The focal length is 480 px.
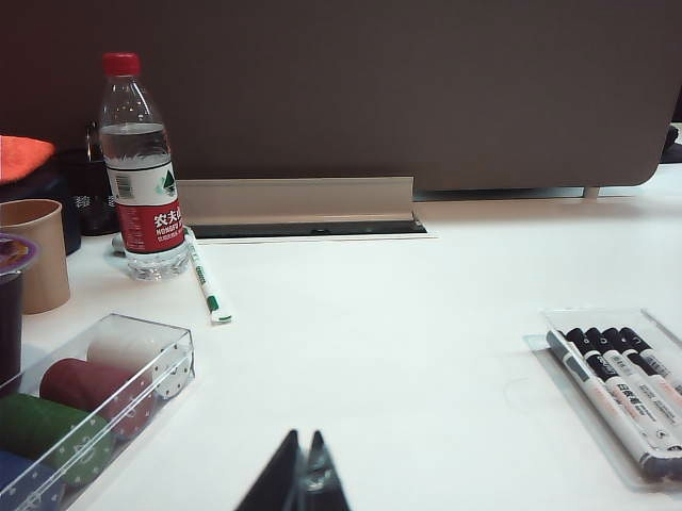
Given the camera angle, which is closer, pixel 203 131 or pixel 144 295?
pixel 144 295

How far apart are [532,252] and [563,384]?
0.861 ft

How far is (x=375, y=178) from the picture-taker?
71.9 centimetres

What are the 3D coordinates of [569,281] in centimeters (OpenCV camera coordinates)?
(24.4, 2.7, 54.0)

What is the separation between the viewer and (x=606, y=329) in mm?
420

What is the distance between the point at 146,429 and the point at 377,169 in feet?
1.71

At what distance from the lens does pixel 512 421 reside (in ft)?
1.12

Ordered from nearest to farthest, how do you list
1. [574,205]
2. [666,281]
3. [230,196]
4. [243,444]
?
[243,444]
[666,281]
[230,196]
[574,205]

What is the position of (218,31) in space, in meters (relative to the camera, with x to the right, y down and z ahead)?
(-0.171, -0.295, 0.634)

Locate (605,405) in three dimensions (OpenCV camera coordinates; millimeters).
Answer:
(177, 103, 338)

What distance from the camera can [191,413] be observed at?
0.34 metres

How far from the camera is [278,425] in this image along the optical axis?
1.099 feet

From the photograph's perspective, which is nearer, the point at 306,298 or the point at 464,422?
the point at 464,422

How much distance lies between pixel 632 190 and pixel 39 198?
907mm

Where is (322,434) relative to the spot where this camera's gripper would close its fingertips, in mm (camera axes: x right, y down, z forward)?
(-10, 83, 233)

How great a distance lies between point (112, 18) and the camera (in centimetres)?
61.6

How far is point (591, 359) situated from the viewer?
0.38 metres

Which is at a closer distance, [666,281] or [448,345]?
[448,345]

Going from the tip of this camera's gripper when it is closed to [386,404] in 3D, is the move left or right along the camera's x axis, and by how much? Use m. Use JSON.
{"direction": "right", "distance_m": 0.036}

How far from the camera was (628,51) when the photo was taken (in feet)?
2.29

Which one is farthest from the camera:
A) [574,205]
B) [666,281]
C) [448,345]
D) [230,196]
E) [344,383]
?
[574,205]

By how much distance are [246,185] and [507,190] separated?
44.9cm

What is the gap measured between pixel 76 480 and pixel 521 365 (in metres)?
0.32

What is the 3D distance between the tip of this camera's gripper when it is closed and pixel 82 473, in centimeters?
25.2

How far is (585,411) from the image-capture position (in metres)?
0.35

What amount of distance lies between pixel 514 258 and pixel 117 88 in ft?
1.54

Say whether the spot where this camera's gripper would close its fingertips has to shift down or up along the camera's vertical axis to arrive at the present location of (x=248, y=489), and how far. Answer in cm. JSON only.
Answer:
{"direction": "down", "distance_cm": 10.0}
